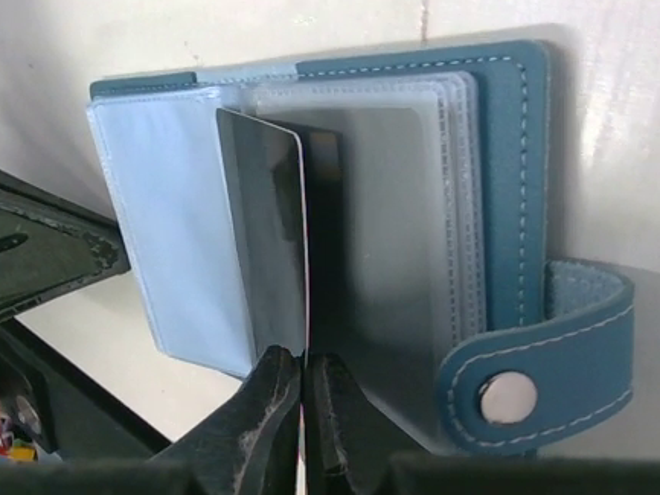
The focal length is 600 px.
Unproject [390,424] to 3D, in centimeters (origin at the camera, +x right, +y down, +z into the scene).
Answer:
(1.0, 2.8, 9.2)

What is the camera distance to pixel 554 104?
111 mm

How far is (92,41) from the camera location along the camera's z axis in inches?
7.88

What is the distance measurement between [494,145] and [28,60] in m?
0.199

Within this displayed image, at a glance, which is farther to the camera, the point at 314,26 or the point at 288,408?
the point at 314,26

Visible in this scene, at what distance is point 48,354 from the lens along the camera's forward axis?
34.9 centimetres

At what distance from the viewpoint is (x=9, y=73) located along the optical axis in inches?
9.73

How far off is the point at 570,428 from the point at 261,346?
0.338ft

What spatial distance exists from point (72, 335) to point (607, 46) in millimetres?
282

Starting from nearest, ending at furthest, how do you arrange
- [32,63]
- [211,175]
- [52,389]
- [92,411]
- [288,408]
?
[288,408] < [211,175] < [32,63] < [92,411] < [52,389]

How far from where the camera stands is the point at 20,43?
233 mm

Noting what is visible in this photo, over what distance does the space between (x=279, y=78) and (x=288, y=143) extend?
0.059 feet

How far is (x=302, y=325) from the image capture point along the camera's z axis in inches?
6.12

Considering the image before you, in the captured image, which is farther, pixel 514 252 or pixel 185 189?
pixel 185 189

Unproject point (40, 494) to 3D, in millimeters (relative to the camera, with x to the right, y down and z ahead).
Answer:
(-15, 13, 31)

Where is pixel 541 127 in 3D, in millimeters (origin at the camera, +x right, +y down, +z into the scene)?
(37, -21, 106)

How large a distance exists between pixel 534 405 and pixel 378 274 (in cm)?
4.8

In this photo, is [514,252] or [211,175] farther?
[211,175]

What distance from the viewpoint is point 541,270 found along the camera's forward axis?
0.115m

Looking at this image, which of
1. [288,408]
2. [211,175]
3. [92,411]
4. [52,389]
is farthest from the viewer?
[52,389]

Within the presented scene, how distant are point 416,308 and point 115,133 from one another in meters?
0.115

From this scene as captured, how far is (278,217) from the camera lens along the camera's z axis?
15.2 cm

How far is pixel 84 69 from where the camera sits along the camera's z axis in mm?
209
